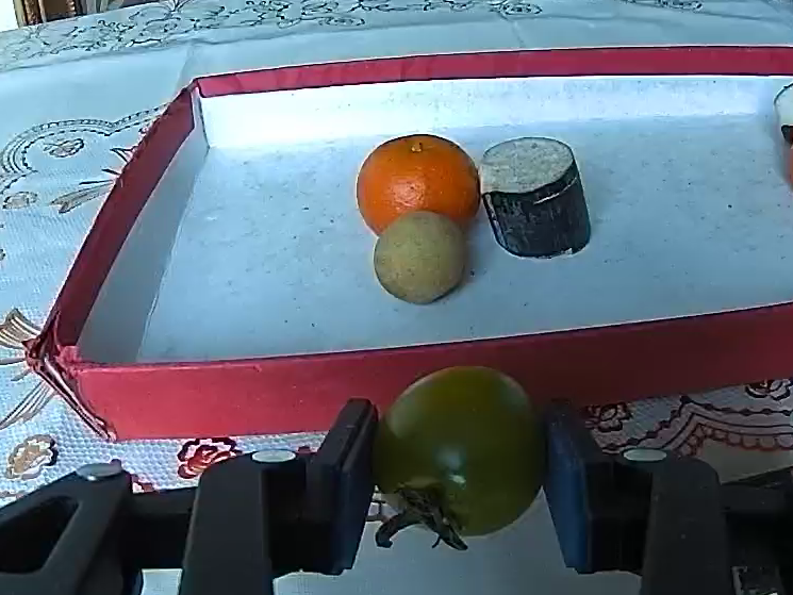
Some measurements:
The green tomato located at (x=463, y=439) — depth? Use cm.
13.5 centimeters

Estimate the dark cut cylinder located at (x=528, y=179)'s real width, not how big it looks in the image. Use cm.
3.3 centimeters

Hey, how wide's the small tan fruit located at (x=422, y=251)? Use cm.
2.8 centimeters

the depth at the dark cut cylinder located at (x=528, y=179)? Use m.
0.262 meters

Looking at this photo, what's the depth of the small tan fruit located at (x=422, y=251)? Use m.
0.242 meters

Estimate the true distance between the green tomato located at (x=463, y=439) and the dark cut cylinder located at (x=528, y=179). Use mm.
139 millimeters

